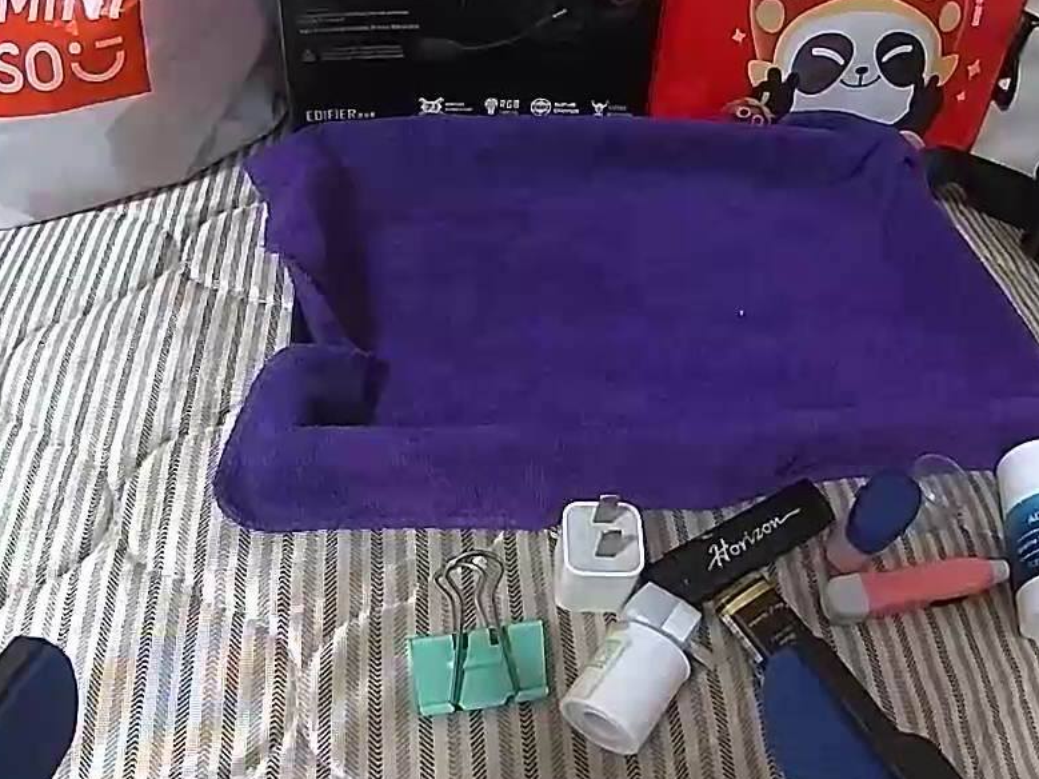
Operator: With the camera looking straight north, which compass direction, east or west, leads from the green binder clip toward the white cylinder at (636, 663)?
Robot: east
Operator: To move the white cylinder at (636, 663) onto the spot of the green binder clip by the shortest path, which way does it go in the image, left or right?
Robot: left
